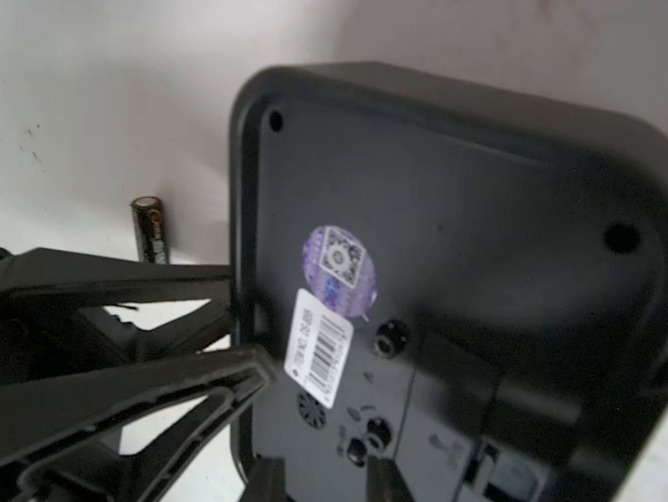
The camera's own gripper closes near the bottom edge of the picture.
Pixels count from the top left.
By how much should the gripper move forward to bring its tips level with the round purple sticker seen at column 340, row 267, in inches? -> 1.2 inches.
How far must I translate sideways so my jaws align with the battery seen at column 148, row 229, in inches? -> 3.3 inches left.
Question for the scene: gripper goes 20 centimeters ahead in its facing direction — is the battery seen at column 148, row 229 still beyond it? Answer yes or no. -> No.
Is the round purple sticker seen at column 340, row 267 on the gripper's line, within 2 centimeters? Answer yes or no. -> No.
